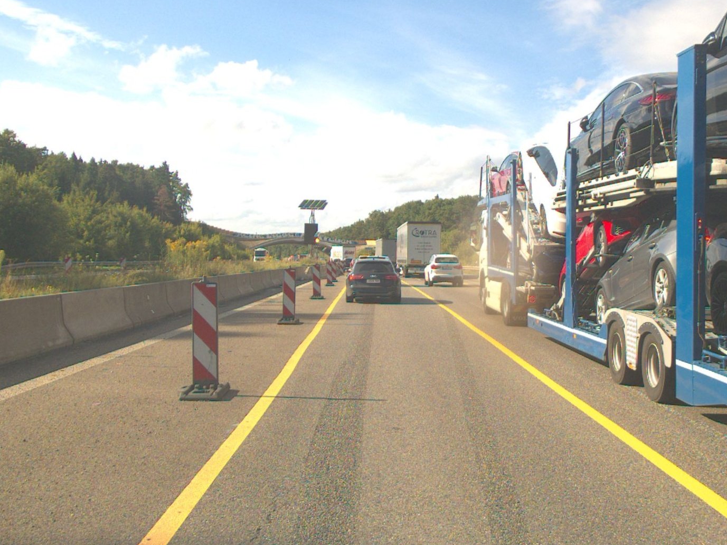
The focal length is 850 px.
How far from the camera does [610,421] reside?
812 cm

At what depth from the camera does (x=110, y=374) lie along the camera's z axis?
35.9 feet

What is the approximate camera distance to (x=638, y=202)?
10.5 meters

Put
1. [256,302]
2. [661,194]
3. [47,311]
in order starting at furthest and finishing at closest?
[256,302], [47,311], [661,194]

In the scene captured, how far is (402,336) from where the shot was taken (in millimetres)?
16519

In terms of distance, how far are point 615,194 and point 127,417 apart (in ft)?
22.1

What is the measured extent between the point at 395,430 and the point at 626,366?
13.6 ft

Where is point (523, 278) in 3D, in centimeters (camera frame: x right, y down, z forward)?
(338, 13, 1780)

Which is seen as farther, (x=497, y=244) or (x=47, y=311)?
(x=497, y=244)

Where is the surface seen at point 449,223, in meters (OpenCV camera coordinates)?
(6.37, -3.47, 62.88)

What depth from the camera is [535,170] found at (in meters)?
18.0

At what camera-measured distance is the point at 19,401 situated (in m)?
8.99

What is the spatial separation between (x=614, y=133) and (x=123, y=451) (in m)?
7.68

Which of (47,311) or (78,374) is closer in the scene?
(78,374)

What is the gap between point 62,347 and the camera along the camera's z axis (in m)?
14.0

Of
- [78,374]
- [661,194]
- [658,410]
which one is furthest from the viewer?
[78,374]

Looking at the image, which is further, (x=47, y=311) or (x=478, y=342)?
(x=478, y=342)

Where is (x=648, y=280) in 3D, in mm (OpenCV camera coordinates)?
(3655, 104, 10765)

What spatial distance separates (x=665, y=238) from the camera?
10.1 metres

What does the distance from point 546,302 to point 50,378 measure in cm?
1061

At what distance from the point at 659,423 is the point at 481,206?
51.9 ft

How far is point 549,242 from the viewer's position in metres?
16.6

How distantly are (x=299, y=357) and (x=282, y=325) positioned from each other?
603cm
